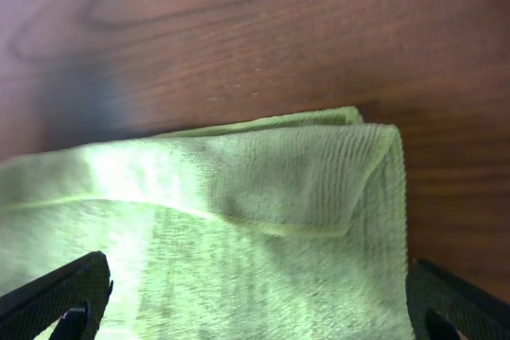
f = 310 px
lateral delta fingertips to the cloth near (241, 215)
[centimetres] Should be 0.8 cm to the left.
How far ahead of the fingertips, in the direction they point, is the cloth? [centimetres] Approximately 5.6 cm.
